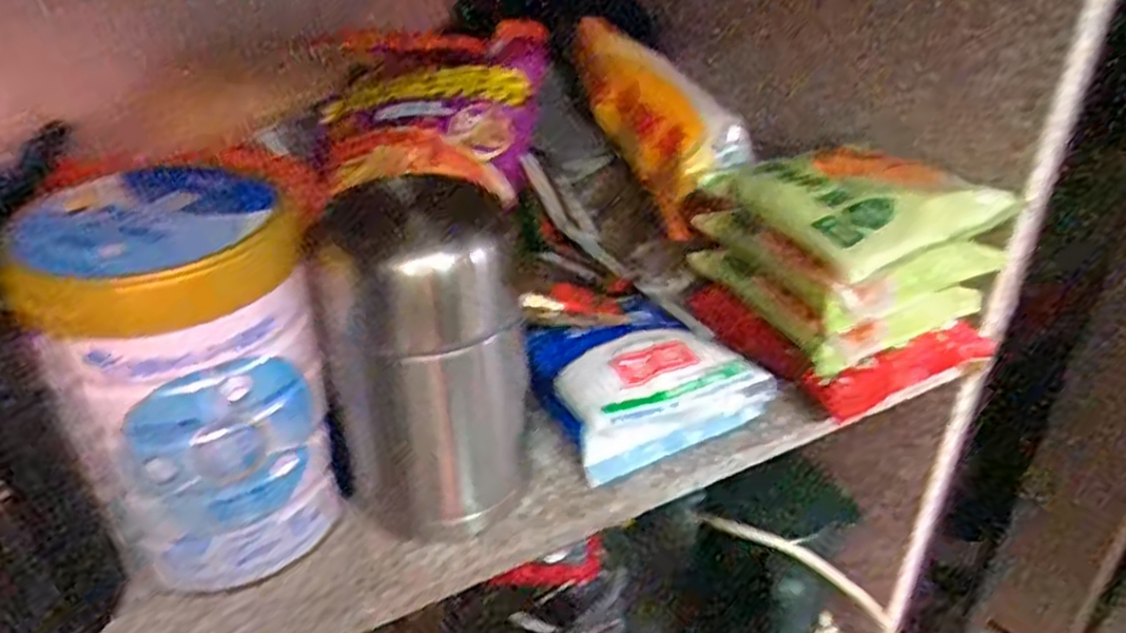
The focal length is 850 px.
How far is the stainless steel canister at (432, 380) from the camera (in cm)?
45.5
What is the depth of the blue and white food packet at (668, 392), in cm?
53.7
